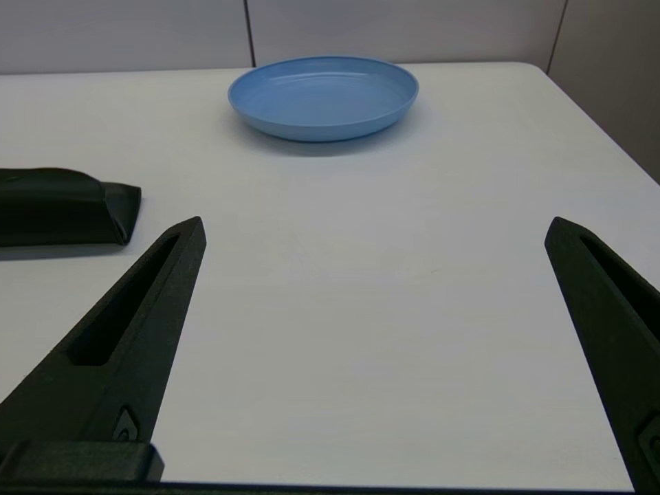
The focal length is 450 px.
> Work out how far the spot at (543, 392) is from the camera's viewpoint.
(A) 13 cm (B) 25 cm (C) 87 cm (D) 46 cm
B
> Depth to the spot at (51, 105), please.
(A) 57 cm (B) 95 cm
A
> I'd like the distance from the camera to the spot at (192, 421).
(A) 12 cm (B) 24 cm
B
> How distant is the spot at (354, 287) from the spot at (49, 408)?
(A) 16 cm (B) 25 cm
B
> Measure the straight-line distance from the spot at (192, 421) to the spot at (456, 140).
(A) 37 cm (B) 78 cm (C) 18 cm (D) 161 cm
A
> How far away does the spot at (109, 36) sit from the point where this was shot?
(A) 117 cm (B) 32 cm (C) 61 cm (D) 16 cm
C
